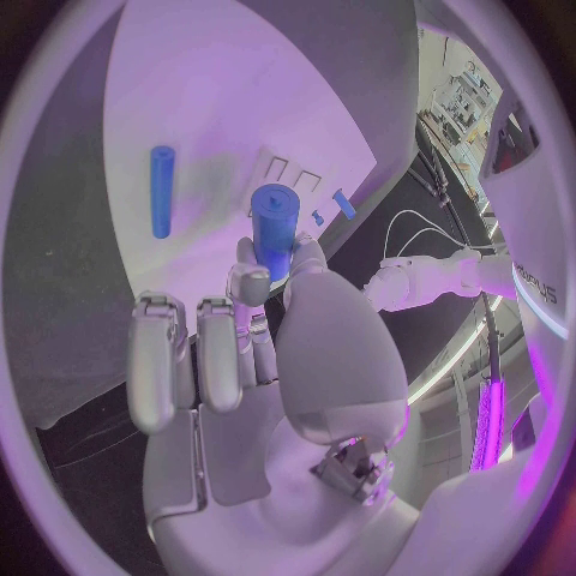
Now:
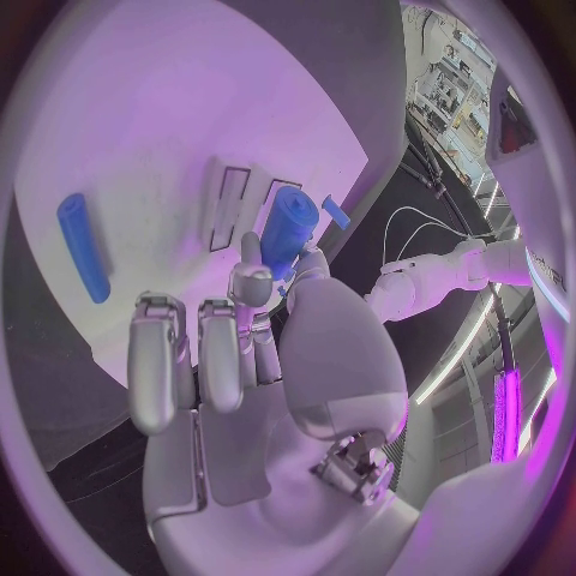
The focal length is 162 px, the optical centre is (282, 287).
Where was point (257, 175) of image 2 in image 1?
[292, 166]
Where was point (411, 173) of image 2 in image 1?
[417, 179]
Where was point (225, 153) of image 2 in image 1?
[271, 145]
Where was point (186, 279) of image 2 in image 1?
[222, 238]
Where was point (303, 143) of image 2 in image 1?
[325, 145]
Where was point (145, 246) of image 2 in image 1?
[202, 203]
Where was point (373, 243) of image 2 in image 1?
[376, 239]
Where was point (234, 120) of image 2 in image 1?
[282, 123]
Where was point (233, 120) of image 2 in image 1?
[281, 123]
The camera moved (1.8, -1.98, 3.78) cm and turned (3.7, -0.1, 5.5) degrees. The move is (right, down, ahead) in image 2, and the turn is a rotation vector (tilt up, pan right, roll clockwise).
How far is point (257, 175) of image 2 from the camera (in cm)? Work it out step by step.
Match in image 1: (292, 166)
Lens distortion: too large to triangulate
Estimated depth ≈ 9.8 cm
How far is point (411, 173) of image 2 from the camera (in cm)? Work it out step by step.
Match in image 1: (417, 179)
Lens distortion: too large to triangulate
Estimated depth ≈ 48.4 cm
